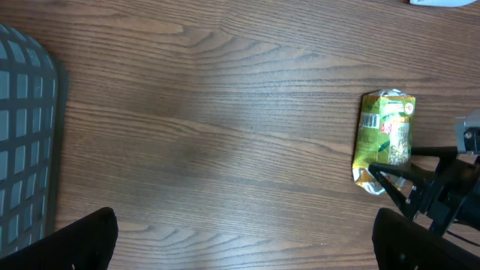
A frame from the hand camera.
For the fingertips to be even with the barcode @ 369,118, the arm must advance 0.239 metres.
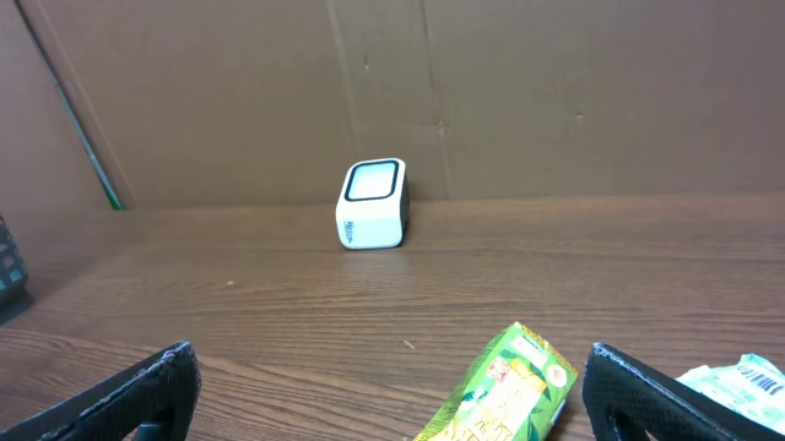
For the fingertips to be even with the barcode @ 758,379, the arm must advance 0.114 metres.
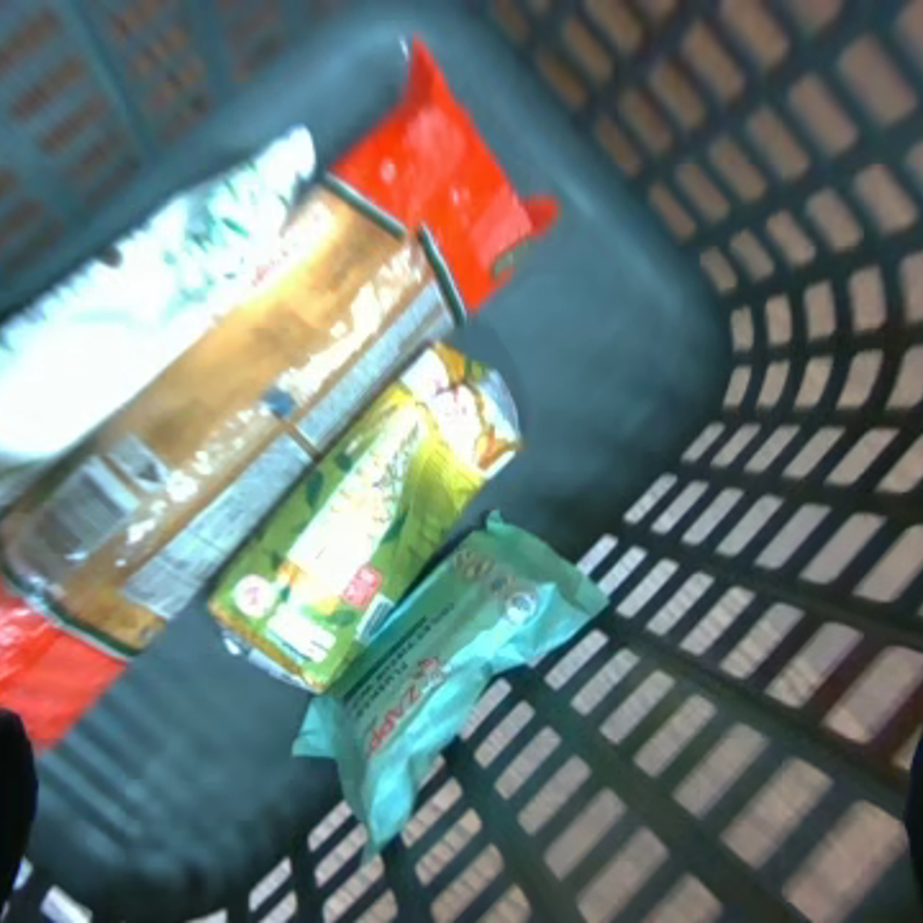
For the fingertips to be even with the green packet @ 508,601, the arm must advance 0.180 metres.
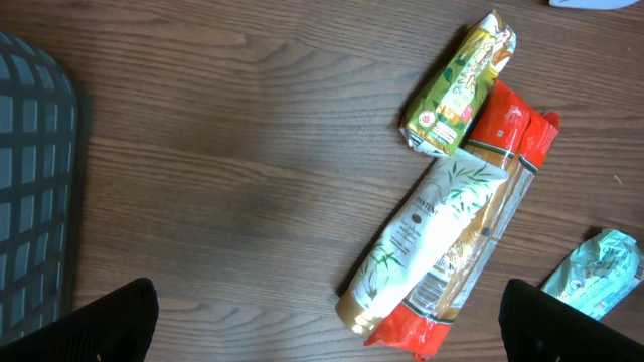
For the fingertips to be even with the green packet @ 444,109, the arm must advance 0.230 metres.
